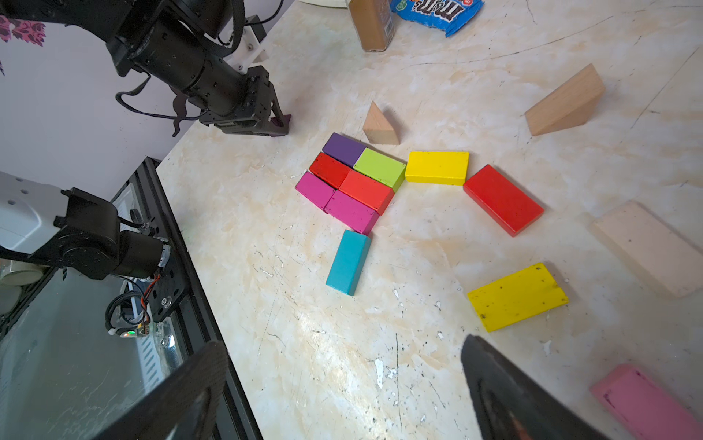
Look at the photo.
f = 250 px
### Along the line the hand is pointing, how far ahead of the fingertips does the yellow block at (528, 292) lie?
Counting only the direction the gripper points, the yellow block at (528, 292) is ahead of the jaw tips by 8.4 cm.

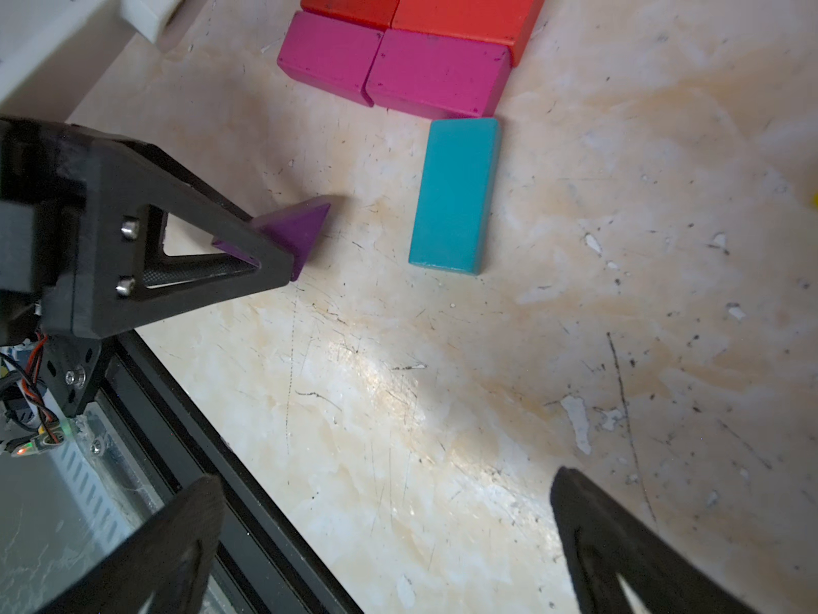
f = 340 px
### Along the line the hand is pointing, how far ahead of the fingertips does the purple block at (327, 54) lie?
Counting only the direction the gripper points, the purple block at (327, 54) is ahead of the jaw tips by 14.8 cm.

